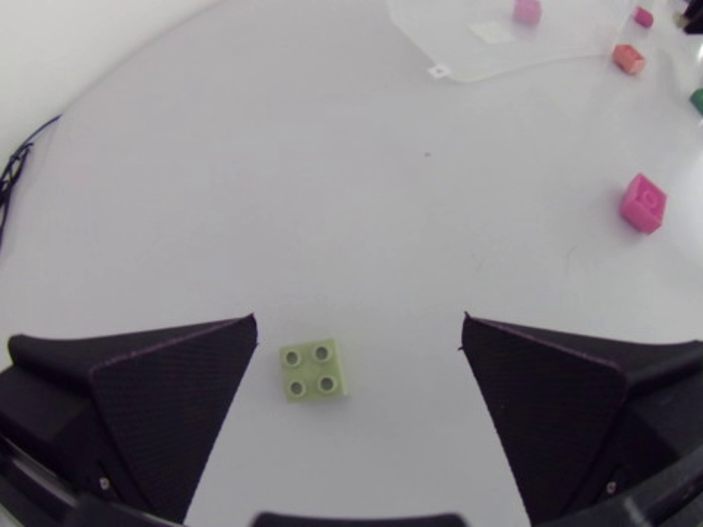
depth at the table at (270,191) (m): 0.229
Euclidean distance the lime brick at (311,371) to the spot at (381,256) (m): 0.080
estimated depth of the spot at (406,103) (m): 0.240
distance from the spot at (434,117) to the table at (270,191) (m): 0.136
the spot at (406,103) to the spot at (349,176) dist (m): 0.083
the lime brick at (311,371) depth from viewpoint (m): 0.164
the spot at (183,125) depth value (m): 0.273
